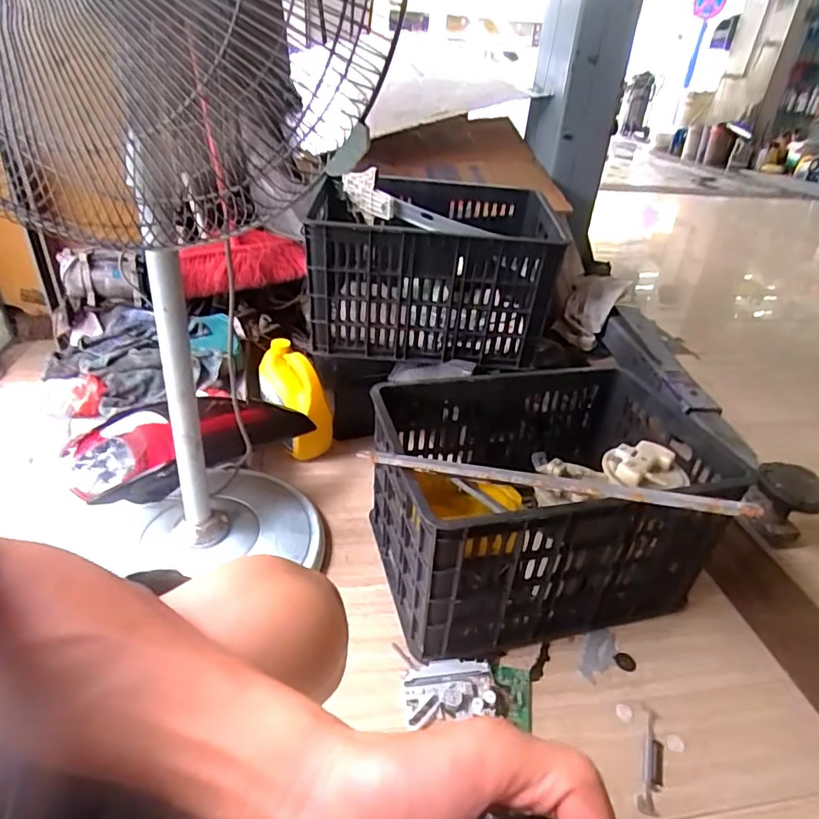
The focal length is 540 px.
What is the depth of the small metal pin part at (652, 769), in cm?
67.5
